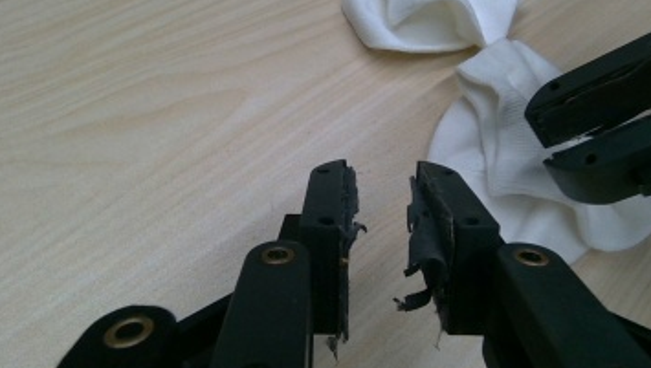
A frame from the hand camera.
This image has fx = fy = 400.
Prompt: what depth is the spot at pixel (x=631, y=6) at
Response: 234 millimeters.

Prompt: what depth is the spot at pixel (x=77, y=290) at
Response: 125 millimeters.

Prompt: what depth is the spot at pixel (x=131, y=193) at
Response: 142 millimeters.

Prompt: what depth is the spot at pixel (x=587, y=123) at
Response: 119 millimeters.

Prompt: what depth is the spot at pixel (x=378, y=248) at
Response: 139 millimeters.

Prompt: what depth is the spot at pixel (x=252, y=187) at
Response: 147 millimeters.

